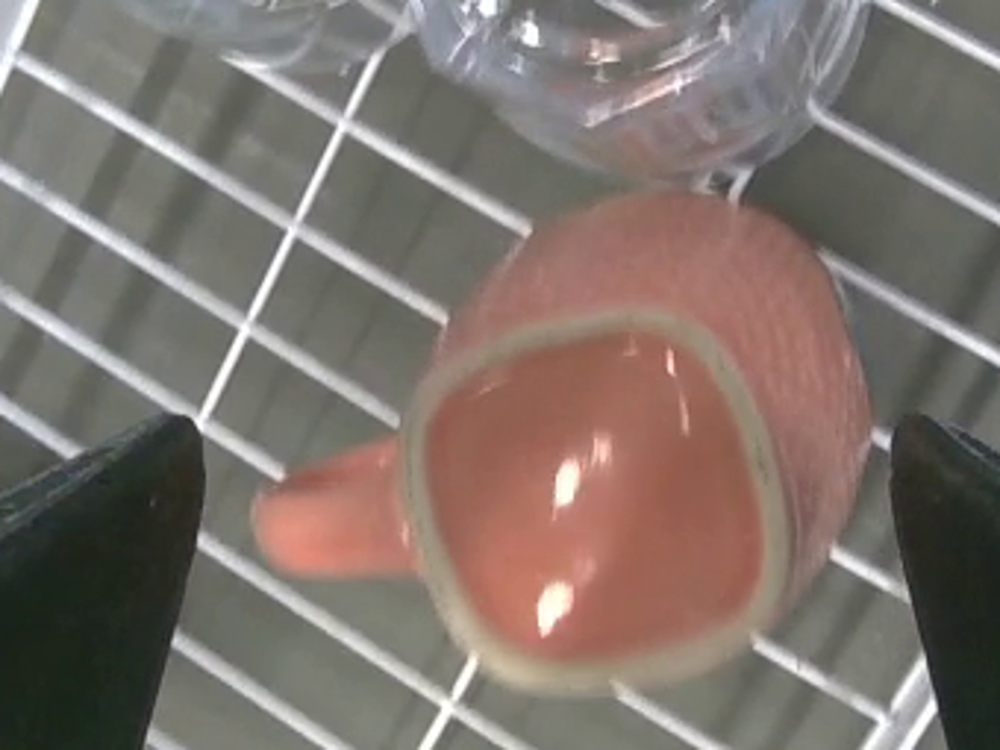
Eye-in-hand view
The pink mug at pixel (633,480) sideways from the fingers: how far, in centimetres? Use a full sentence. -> With respect to the gripper tips, the lateral displacement of the pink mug at pixel (633,480) is 1.1 centimetres right.
